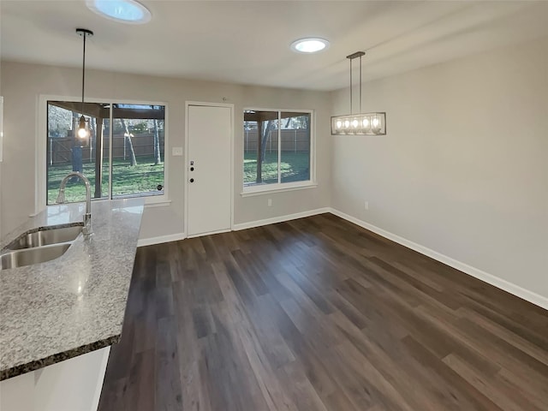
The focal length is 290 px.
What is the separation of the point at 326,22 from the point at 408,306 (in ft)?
8.53

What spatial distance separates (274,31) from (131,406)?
2.87 meters

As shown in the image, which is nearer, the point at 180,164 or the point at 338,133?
the point at 338,133

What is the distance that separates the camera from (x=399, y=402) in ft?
5.77

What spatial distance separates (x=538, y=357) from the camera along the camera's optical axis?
2.11 m

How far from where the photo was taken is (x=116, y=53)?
3045 millimetres

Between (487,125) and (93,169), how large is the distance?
15.9 feet

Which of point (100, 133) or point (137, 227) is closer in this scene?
point (137, 227)

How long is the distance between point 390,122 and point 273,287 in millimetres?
3041

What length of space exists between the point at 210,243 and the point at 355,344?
109 inches

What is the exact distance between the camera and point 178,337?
2342mm

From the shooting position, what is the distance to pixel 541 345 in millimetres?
2234

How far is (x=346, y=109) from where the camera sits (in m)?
5.30

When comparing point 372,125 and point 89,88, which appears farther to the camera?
point 89,88

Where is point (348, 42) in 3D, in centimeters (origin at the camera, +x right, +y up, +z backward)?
(70, 153, -272)

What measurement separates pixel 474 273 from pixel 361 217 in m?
2.07

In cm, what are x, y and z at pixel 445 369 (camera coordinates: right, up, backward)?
(118, -113, -200)

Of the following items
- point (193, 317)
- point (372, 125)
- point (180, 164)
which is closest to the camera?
point (193, 317)

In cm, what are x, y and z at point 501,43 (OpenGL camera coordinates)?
(220, 157, -281)

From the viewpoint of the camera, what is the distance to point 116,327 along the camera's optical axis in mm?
963

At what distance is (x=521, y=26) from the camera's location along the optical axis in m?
2.41

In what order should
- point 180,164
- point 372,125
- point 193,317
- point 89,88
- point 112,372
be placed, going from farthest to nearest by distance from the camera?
1. point 180,164
2. point 89,88
3. point 372,125
4. point 193,317
5. point 112,372

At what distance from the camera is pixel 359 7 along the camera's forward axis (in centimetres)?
203
